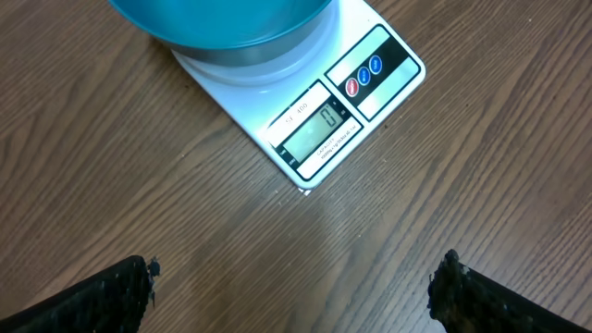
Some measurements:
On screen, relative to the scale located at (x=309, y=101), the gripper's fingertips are lower.
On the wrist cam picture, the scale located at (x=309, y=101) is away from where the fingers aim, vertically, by 1.2 cm up.
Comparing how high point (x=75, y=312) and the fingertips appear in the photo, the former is lower.
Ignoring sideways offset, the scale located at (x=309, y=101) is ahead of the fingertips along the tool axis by 17.7 cm.
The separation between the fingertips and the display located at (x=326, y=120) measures 17.3 cm.
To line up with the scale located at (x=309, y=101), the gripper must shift right.
